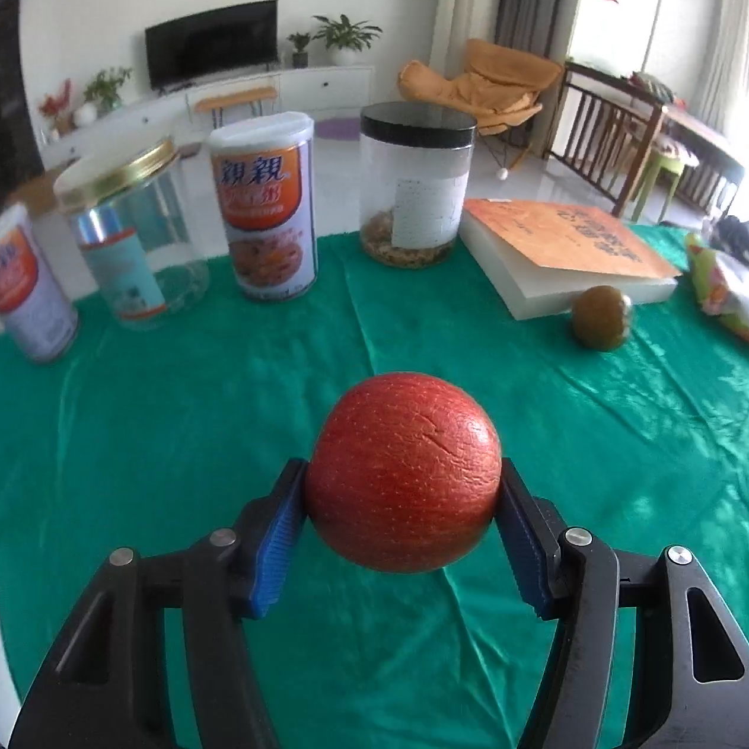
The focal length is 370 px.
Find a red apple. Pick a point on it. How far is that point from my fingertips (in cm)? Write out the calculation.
Where the fingertips would meet: pixel (397, 465), depth ≈ 13.1 cm
Red apple: pixel (402, 476), depth ≈ 8.6 cm
Forward = object depth − fingertip depth = 8.6 − 13.1 = -4.5 cm
Right of the fingertips ≈ 0.2 cm
Down from the fingertips ≈ -0.9 cm
Straight-line distance = √(forward² + right² + down²) = √((-4.5)² + 0.2² + (-0.9)²) = 4.6 cm
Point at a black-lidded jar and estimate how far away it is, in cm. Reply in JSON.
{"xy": [415, 185], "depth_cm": 23.0}
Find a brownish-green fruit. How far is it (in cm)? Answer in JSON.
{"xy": [601, 317], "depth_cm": 22.4}
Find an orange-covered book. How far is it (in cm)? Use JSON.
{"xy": [569, 245], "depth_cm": 27.4}
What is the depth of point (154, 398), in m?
0.19
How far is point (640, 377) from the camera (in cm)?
23.8
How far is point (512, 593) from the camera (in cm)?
14.9
